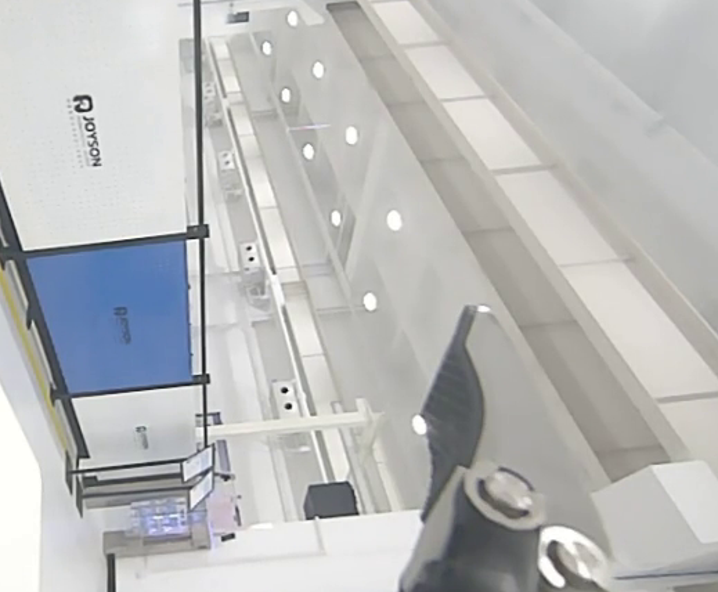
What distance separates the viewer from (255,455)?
4979 mm

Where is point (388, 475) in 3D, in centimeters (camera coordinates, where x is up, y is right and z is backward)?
(-125.1, 17.7, -485.1)

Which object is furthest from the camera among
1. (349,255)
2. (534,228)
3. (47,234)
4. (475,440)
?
(349,255)

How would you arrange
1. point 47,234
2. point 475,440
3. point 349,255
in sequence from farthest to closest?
point 349,255 → point 47,234 → point 475,440

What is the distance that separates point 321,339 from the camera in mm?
5509

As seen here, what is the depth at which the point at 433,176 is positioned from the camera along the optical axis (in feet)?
15.61

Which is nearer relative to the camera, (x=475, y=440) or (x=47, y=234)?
(x=475, y=440)

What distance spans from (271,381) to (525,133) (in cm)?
249.9

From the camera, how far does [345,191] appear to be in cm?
578.3

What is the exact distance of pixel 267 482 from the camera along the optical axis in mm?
4910

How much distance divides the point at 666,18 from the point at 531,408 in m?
3.76

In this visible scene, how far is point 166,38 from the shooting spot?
2.12 meters

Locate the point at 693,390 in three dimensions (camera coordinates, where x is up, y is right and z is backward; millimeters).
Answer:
(-411, 1424, -3474)

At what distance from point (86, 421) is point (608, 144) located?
322.8cm

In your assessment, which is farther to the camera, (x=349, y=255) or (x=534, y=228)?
(x=349, y=255)

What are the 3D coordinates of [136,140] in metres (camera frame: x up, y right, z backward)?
(0.602, -0.825, -2.345)

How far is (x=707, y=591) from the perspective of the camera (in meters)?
3.37

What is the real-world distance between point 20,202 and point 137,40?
85.9cm

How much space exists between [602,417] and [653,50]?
1.77 m

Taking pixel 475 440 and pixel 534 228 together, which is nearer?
pixel 475 440

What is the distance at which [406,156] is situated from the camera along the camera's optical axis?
506.1 centimetres

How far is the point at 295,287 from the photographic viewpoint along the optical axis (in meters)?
5.76

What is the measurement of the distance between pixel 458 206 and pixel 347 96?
5.527 feet
